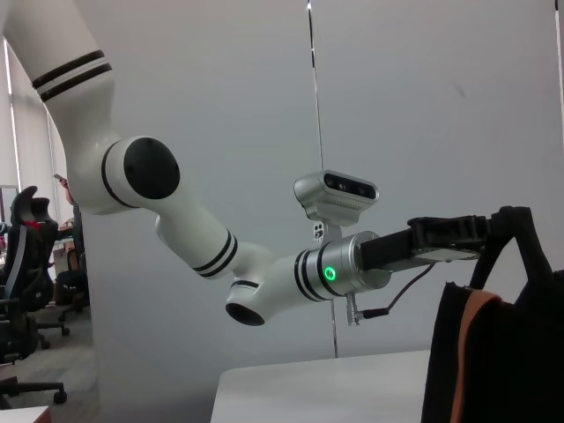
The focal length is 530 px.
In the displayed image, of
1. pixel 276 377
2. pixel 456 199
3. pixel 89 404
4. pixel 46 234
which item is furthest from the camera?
pixel 46 234

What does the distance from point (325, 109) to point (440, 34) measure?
0.224m

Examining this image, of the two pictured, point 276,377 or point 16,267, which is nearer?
point 276,377

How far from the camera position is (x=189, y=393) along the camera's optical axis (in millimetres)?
890

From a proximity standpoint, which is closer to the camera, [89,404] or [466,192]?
[466,192]

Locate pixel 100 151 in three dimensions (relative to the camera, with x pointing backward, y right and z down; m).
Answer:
(-0.487, -0.170, -0.056)

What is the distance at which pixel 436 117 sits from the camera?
88.8cm

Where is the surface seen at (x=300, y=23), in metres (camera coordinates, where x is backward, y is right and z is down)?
(-0.874, 0.021, -0.309)

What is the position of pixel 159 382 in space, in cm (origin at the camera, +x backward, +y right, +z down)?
(-88.7, -21.2, 28.0)

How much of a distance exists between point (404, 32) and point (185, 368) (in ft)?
2.170

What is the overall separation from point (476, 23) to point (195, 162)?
0.515m

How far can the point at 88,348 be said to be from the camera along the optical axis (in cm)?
376.2

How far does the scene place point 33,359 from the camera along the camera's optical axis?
3571mm

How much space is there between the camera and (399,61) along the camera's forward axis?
883 millimetres

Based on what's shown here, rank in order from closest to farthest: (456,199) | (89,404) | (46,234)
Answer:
(456,199), (89,404), (46,234)

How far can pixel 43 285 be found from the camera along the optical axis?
3284mm

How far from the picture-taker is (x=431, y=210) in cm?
89.4

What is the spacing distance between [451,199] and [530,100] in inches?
8.19

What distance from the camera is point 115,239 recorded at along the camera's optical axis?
0.872 meters

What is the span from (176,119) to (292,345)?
0.421m

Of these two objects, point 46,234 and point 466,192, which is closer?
point 466,192

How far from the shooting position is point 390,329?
35.41 inches

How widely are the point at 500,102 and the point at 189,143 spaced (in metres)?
0.517
